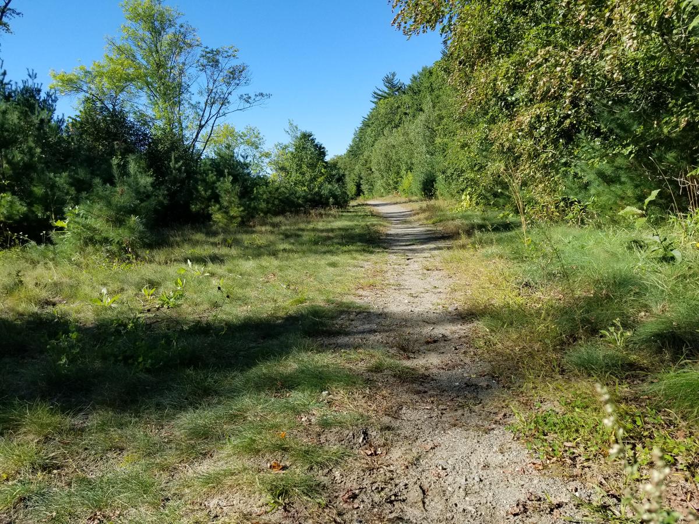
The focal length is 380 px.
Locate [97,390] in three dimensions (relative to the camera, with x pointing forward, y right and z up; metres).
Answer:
(3.12, -2.05, -1.05)

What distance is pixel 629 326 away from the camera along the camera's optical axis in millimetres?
3426

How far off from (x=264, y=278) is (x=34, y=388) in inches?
155

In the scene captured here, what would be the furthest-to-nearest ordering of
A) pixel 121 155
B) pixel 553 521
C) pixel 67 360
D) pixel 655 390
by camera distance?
1. pixel 121 155
2. pixel 67 360
3. pixel 655 390
4. pixel 553 521

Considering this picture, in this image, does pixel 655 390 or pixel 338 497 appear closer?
pixel 338 497

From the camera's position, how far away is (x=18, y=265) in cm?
730

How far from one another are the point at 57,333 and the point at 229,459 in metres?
3.26

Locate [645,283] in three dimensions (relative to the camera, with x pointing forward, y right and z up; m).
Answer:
(3.87, 2.98, -0.21)

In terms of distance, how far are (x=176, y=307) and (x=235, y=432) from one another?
11.1ft

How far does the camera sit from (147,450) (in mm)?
2383

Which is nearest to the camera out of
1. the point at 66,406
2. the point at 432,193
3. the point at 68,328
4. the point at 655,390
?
the point at 655,390

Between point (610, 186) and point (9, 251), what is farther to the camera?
point (9, 251)

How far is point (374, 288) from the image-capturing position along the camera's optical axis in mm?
6199

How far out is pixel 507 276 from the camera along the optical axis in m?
5.52

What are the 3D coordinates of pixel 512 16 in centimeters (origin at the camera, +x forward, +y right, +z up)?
(813, 344, 521)

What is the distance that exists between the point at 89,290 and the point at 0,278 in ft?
5.78

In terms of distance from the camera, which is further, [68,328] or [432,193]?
[432,193]

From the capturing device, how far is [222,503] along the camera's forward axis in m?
1.94

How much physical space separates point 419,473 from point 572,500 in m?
0.74

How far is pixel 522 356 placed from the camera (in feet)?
10.8

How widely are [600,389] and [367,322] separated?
135 inches

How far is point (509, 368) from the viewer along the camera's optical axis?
3.21 meters

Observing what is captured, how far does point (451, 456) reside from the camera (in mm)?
2266
